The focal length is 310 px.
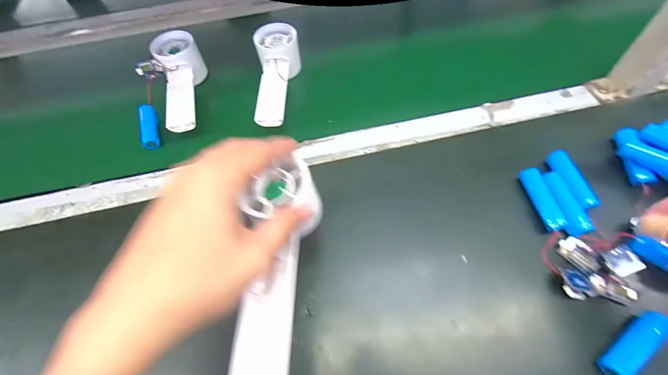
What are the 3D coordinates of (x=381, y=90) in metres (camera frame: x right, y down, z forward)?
(0.158, -0.321, 1.016)

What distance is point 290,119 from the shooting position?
985 millimetres

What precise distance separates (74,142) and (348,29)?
85.6cm

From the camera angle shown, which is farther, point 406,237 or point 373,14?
point 373,14

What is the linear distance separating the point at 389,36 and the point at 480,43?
0.269m

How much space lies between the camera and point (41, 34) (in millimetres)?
529

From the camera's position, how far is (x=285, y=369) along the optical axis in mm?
194

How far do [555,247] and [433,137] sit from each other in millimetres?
173

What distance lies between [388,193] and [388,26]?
667mm

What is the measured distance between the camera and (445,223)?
1.701 feet

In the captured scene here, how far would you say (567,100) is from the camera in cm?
38.9

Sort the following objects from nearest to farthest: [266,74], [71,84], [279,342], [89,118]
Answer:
[279,342], [266,74], [89,118], [71,84]

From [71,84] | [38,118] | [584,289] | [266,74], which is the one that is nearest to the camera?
[584,289]

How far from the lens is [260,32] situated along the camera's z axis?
417mm

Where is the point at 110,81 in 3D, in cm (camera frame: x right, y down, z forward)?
(-86.6, -41.3, 119.3)

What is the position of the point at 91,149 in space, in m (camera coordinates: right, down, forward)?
(-0.714, -0.111, 0.905)

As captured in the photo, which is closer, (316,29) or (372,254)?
(372,254)

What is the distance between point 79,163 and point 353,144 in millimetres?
898

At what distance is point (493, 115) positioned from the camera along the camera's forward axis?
1.270ft

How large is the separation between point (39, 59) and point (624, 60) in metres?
1.545

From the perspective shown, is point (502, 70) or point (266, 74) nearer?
point (266, 74)

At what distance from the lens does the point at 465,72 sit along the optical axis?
0.914 metres

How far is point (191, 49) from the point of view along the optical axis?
426 millimetres
